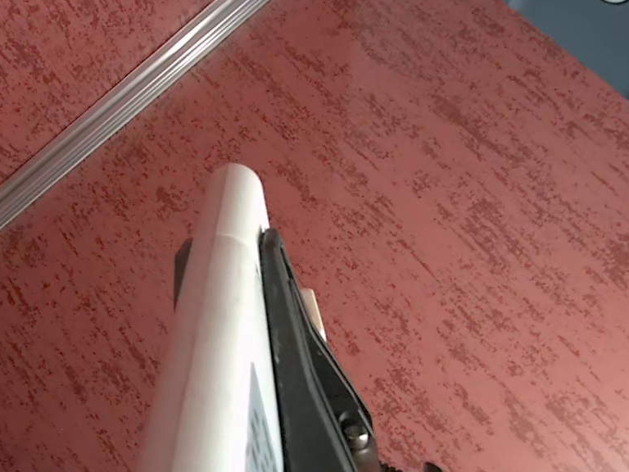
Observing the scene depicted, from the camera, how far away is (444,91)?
74.9cm

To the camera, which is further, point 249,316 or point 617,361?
point 617,361

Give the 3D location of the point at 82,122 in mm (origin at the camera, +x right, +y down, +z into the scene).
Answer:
(-312, -143, 695)

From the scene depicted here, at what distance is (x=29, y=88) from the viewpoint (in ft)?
1.928

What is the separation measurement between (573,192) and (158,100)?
1.697 feet

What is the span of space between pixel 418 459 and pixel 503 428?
0.305ft

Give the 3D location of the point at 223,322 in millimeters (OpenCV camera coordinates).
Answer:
(-18, 16, 105)

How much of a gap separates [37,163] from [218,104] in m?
0.255

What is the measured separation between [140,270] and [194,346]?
2.003ft

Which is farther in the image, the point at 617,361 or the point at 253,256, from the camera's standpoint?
the point at 617,361

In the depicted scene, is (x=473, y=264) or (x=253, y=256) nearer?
(x=253, y=256)

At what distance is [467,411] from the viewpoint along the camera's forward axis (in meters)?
0.648

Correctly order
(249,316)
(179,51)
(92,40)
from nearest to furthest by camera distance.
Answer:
(249,316) < (92,40) < (179,51)

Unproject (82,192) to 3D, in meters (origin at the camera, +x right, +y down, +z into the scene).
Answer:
(-0.315, -0.056, 0.700)

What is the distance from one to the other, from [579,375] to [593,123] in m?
0.276

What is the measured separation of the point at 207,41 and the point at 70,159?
0.243 metres

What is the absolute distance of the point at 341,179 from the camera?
2.347 feet

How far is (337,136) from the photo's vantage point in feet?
2.395

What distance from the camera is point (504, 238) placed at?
70.0cm

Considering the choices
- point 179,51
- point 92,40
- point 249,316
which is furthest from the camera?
point 179,51

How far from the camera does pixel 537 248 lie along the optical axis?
2.291 feet

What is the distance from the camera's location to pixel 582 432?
0.649 meters

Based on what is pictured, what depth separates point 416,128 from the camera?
73.5cm
